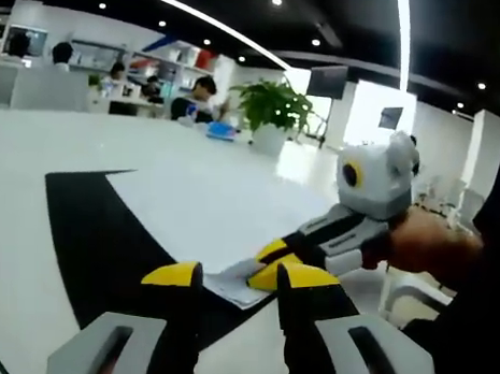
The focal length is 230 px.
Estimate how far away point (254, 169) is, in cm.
62.7
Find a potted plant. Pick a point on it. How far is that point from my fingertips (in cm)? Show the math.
Where the fingertips would meet: pixel (231, 257), depth ≈ 12.4 cm
Potted plant: pixel (274, 110), depth ≈ 86.7 cm
Forward = object depth - fingertip depth = 86.7 - 12.4 = 74.3 cm
Right of the fingertips ≈ 15.4 cm
Down from the fingertips ≈ -28.4 cm
Straight-line distance = √(forward² + right² + down²) = √(74.3² + 15.4² + (-28.4)²) = 81.0 cm
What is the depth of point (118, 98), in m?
2.875
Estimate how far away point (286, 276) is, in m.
0.094
